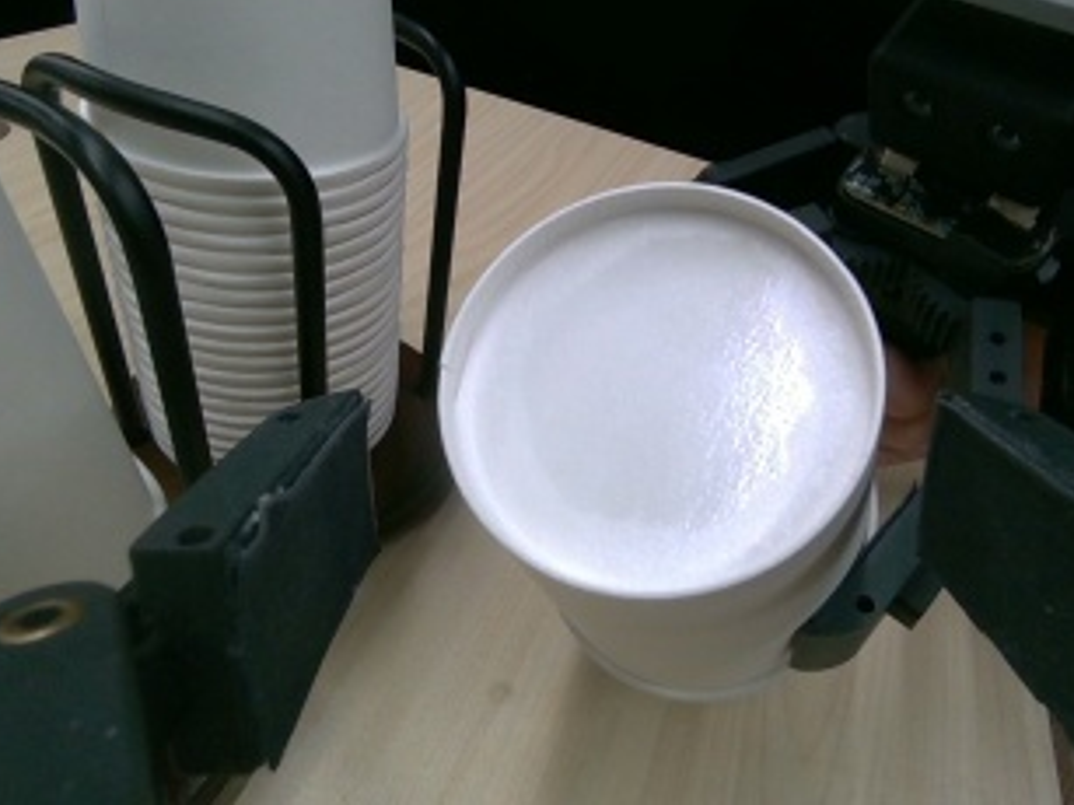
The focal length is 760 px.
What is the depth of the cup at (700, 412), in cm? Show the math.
Physical size ≈ 5.0 cm
Endpoints: (521, 560), (856, 284)
Size in the image = √((856 - 521)² + (560 - 284)²) = 434 px
Distance = focal length · physical size / size in the image = 760 · 5.0 / 434 = 8.8 cm
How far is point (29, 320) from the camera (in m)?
0.112
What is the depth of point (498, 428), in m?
0.097
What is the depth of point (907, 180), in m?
0.177
